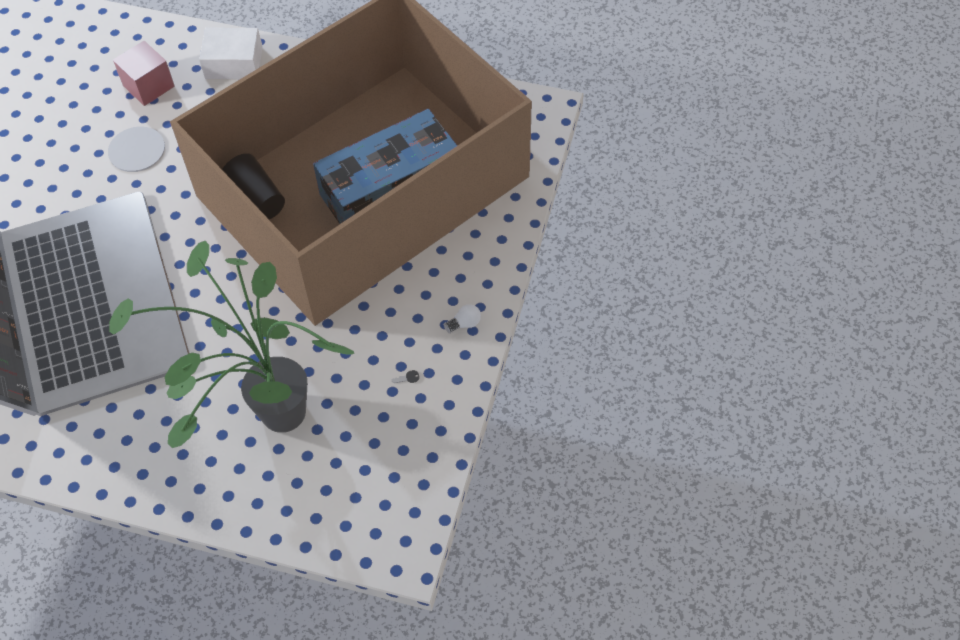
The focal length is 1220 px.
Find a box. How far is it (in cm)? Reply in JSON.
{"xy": [379, 163], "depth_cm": 175.7}
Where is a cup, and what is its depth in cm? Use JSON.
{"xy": [255, 184], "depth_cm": 176.1}
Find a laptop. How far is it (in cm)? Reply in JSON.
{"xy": [77, 303], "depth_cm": 172.0}
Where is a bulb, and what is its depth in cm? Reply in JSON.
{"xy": [464, 318], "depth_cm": 168.2}
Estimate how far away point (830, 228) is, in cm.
256.8
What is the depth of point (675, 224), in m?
2.579
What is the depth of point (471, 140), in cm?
166.0
